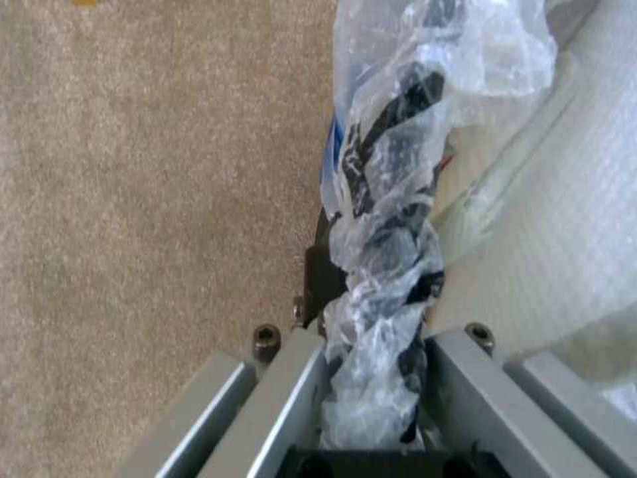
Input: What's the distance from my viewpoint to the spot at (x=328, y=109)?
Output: It's about 16 inches away.
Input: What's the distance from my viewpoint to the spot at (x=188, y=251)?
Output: It's about 14 inches away.
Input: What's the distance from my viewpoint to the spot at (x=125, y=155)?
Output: It's about 14 inches away.
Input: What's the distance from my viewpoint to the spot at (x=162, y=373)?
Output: It's about 14 inches away.
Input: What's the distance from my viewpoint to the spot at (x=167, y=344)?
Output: It's about 14 inches away.
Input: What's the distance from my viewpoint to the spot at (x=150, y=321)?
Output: It's about 14 inches away.
